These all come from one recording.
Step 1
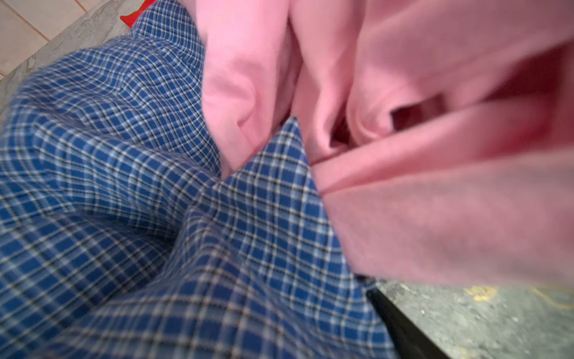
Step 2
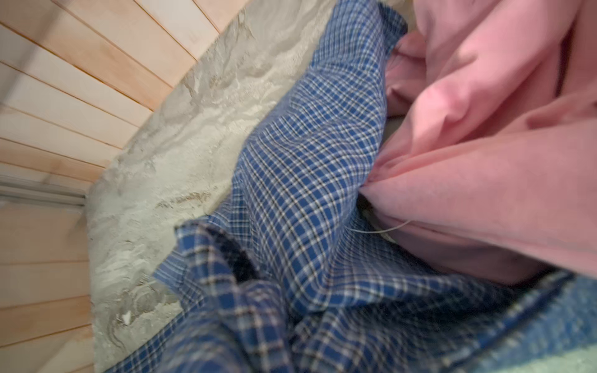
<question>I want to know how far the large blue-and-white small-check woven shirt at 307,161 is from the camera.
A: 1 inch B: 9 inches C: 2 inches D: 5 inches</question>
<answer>D</answer>
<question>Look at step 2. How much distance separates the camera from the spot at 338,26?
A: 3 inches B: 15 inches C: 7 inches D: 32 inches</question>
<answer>C</answer>
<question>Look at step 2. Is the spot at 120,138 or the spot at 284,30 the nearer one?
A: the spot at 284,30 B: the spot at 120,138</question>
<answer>A</answer>
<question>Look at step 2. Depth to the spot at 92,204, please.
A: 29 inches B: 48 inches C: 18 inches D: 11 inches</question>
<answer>C</answer>
